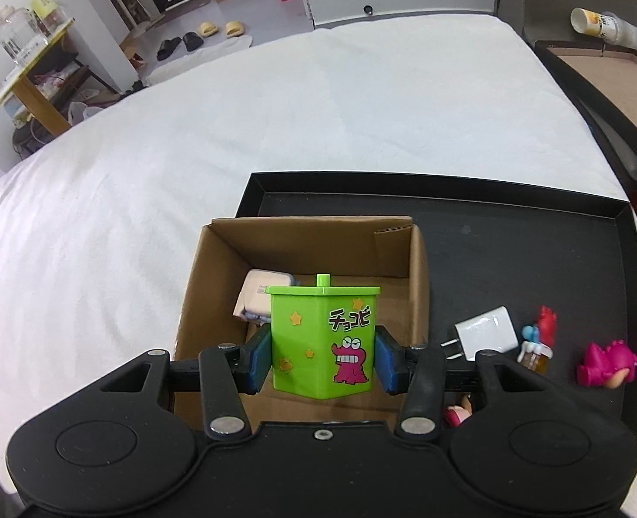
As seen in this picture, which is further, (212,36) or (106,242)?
(212,36)

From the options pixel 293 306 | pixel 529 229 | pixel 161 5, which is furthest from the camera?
pixel 161 5

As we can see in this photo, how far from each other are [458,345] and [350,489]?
225 millimetres

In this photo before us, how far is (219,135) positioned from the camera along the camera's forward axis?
0.42 m

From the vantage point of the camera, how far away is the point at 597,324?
0.21m

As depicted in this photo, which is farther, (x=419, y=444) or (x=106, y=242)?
(x=106, y=242)

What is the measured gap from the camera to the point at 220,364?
0.09m

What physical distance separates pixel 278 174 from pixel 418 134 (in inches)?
6.58

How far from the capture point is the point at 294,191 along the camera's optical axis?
0.33 m

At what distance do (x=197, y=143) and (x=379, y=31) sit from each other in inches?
14.13

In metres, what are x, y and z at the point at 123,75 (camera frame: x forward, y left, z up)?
(1.368, 1.106, 1.030)

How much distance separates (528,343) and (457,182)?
15.2 centimetres

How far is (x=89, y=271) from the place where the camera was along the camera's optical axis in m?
0.37

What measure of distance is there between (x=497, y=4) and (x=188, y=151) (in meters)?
1.59

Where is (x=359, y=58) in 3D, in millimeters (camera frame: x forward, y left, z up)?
(426, -62, 307)

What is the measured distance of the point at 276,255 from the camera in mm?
248

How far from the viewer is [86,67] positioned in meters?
1.08

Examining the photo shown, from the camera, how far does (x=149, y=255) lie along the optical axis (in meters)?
0.35

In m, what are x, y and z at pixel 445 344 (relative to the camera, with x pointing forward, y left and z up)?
(0.238, -0.101, -0.068)

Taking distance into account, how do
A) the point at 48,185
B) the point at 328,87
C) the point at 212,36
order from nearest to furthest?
the point at 328,87 → the point at 48,185 → the point at 212,36

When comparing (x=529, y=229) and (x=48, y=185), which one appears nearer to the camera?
(x=529, y=229)

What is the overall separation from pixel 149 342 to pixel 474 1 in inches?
69.09

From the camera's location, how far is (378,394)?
0.23m
